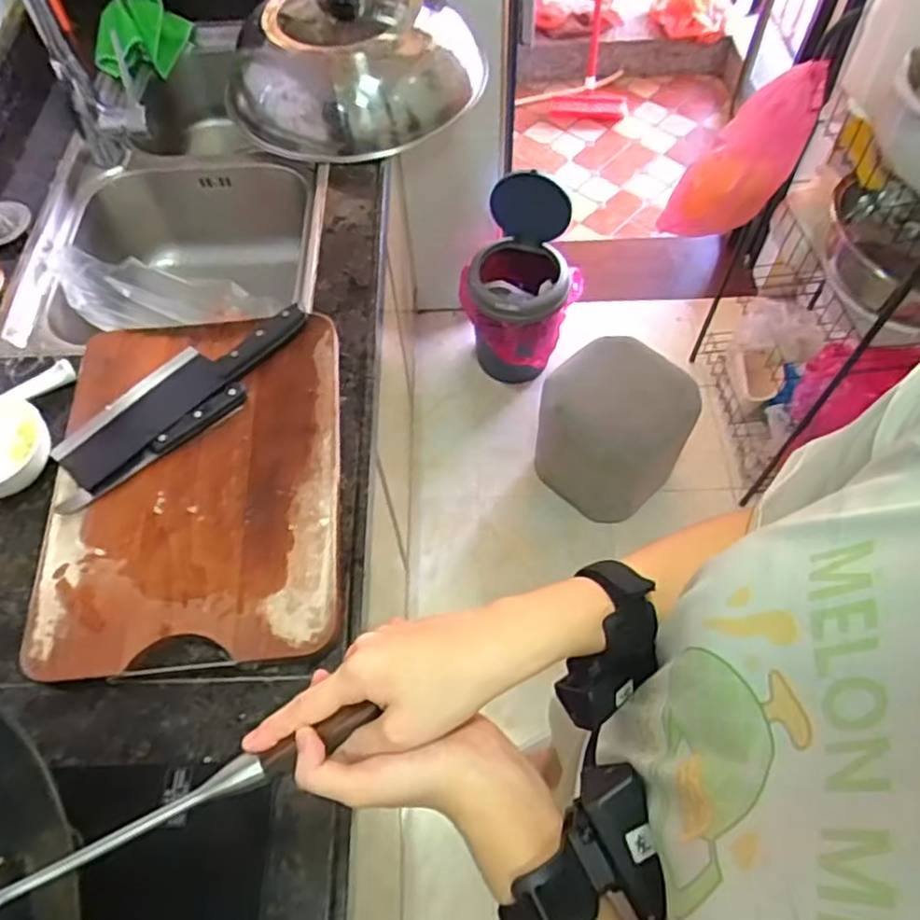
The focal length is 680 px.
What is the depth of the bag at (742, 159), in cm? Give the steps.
Edges: (827, 62), (677, 235)
Actual span ≈ 43.9 cm
Span in pixels = √((827 - 677)² + (235 - 62)²) = 229 px
Depth = focal length × actual span / span in pixels = 680 × 43.9 / 229 = 130.4 cm
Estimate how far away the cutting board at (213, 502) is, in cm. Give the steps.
Edges: (121, 331), (121, 675)
Actual span ≈ 35.2 cm
Span in pixels = 675 - 331 = 344 px
Depth = focal length × actual span / span in pixels = 680 × 35.2 / 344 = 69.6 cm
